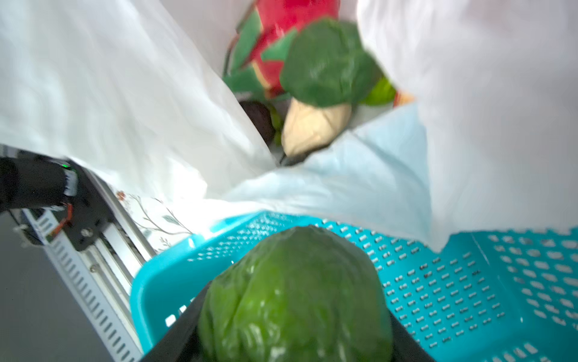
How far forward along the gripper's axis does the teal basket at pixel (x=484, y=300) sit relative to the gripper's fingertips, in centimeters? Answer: 7.3 cm.
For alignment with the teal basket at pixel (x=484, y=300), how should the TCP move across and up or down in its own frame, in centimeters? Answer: 21.4 cm to the right and 12.2 cm down.
